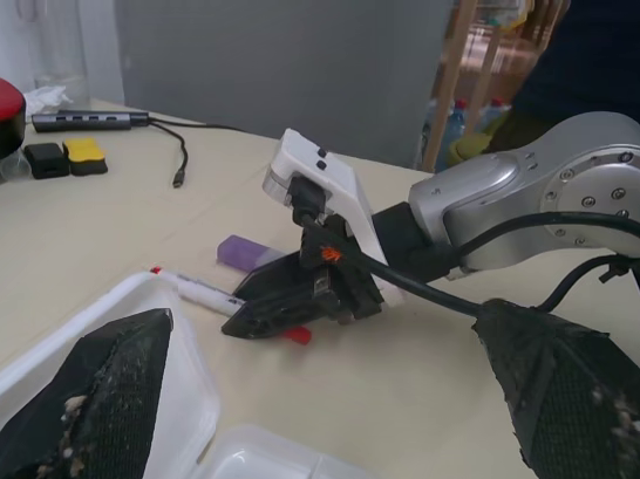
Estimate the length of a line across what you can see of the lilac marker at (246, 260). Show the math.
Physical size ≈ 2.5 cm
Opposite edges: (243, 271), (254, 243)
Size in the image = √((254 − 243)² + (271 − 243)²) = 30 px
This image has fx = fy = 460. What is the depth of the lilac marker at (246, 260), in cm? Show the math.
Distance from the camera = focal length × physical size ÷ size in the image = 460 × 2.5 ÷ 30 = 38.3 cm
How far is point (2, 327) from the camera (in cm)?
29.9
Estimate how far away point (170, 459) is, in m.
0.21
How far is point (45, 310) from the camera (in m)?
0.32
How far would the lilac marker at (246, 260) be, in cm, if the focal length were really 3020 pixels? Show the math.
Distance from the camera = focal length × physical size ÷ size in the image = 3020 × 2.5 ÷ 30 = 251.7 cm
